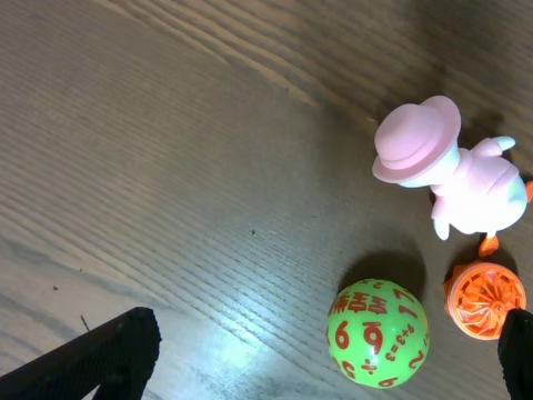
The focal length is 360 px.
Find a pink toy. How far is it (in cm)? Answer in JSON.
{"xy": [483, 195], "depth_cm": 22.2}
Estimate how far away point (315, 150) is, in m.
0.268
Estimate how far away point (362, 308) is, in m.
0.212
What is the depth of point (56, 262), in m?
0.273
